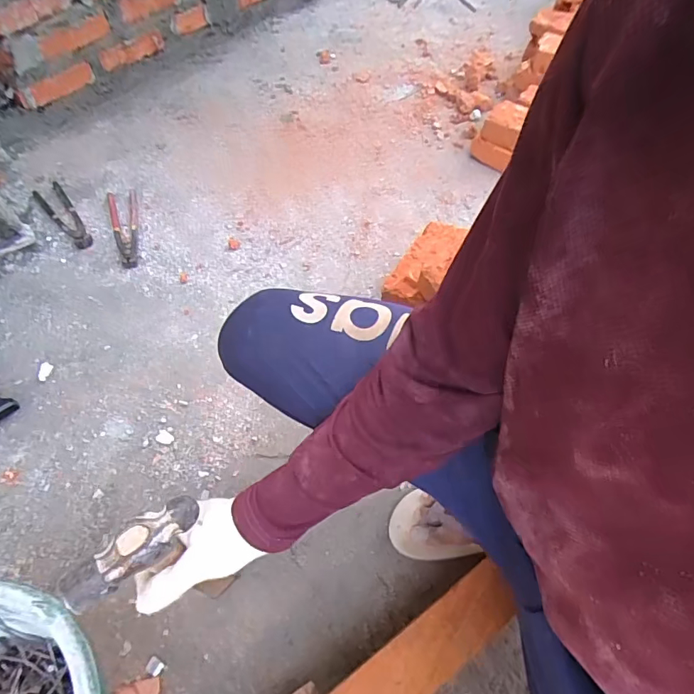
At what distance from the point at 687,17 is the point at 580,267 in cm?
8.8

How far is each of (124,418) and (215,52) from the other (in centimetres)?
110.8

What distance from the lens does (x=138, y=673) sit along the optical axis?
1.789ft

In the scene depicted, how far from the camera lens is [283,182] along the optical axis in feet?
3.455

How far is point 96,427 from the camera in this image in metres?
0.722

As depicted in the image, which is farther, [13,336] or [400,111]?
[400,111]

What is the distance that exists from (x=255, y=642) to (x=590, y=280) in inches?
22.81

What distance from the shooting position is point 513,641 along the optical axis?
0.577 m

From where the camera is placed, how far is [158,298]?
87.5cm

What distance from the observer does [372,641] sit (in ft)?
1.882

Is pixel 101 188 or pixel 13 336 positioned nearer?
pixel 13 336

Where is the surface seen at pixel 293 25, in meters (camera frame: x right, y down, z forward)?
(-0.163, -0.972, 1.461)

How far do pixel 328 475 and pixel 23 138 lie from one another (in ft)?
3.734

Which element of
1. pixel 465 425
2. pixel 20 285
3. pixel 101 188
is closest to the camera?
pixel 465 425

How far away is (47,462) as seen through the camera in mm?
689

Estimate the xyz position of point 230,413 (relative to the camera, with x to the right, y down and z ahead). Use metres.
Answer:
(-0.185, 0.106, 0.746)

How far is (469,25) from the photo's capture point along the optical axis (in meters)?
1.520

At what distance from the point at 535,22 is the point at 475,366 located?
4.097 ft

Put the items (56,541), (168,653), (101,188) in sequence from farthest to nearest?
1. (101,188)
2. (56,541)
3. (168,653)

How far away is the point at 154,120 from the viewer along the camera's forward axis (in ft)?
3.780

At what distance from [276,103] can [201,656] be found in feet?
3.974

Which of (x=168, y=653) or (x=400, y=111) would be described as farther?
(x=400, y=111)

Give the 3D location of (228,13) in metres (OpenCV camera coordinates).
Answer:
(-0.330, -0.921, 1.330)
